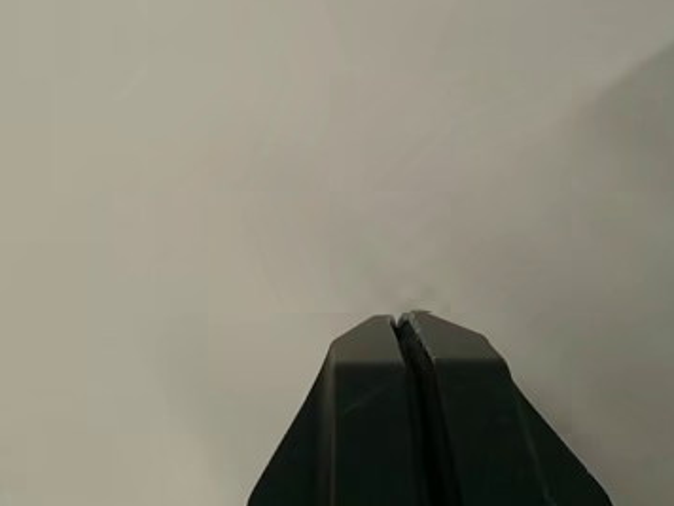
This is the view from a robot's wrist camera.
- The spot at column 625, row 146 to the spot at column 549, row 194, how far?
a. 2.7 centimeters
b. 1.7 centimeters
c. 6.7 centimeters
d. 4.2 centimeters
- a
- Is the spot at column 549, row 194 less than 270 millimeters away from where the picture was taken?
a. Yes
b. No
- a
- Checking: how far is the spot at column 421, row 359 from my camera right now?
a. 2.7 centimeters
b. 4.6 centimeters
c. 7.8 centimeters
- c
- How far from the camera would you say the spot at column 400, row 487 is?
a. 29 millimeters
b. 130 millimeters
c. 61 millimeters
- c
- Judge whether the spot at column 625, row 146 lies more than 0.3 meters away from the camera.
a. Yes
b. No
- b
